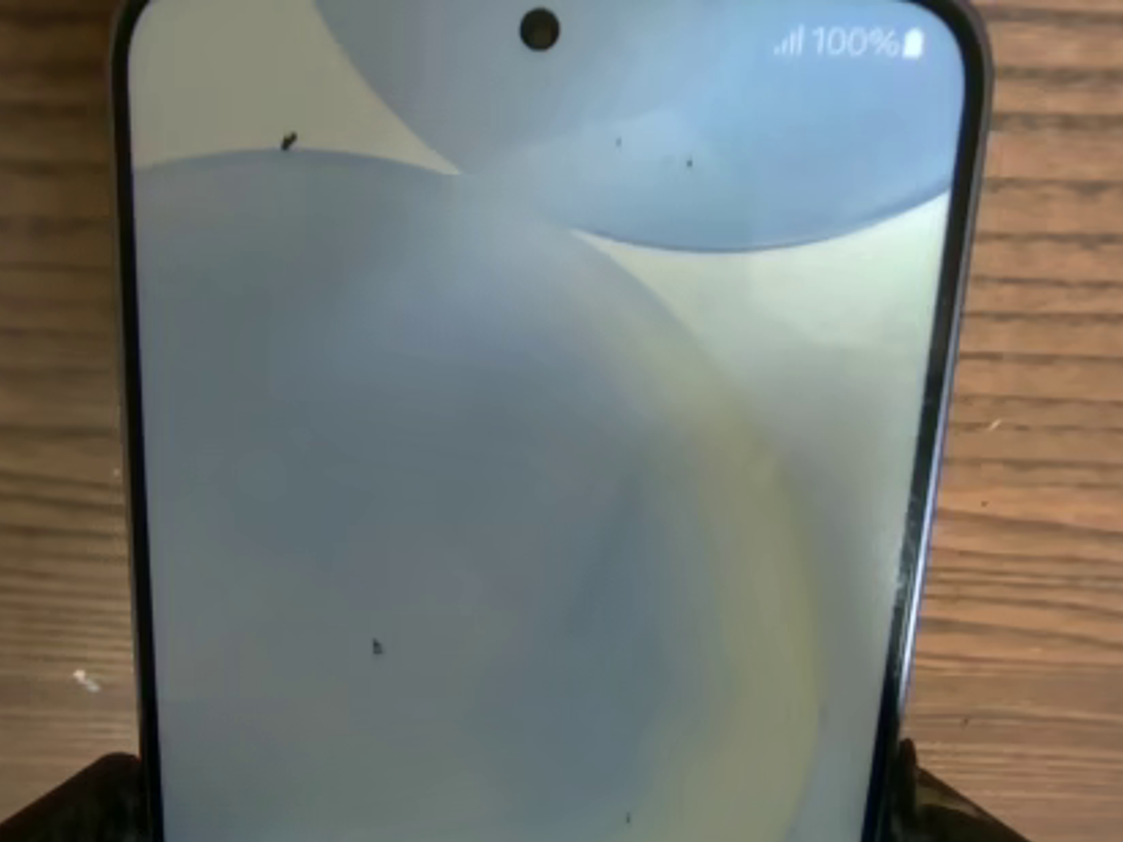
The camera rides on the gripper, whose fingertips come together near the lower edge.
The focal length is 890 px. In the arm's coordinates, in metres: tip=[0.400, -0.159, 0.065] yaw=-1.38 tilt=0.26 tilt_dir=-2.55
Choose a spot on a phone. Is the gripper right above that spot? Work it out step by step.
Phone: at (543, 241)
Going straight down, the gripper lands at: (516, 805)
Gap right in the image ≈ 0.004 m
Gap up in the image ≈ 0.056 m
Image right, in the arm's axes = (cos(yaw), sin(yaw)) = (cos(-1.38), sin(-1.38)) = (0.190, -0.982)
Image up, in the arm's axes = (-sin(yaw), cos(yaw)) = (0.982, 0.190)
Move = gap right × image right + gap up × image up = 0.004 × (0.190, -0.982) + 0.056 × (0.982, 0.190) = (0.056, 0.007) m
New position = tip + move = (0.400, -0.159) + (0.056, 0.007) = (0.456, -0.152) m
Length of the move = √(0.056² + 0.007²) = 0.056 m
Lined up (within 0.02 m)? 0.056 ≥ 0.02, so no
